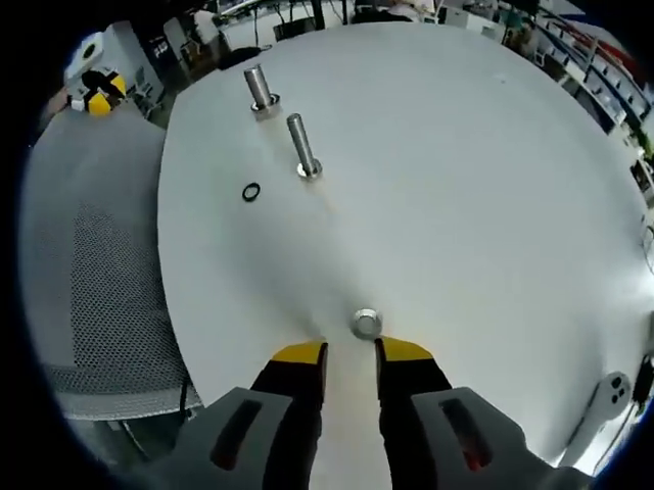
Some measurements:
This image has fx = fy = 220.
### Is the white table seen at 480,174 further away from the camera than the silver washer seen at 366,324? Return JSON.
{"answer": true}

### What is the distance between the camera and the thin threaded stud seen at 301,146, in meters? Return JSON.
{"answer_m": 0.137}

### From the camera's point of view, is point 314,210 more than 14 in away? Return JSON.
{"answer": false}

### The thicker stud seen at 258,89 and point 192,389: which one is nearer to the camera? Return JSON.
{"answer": "point 192,389"}

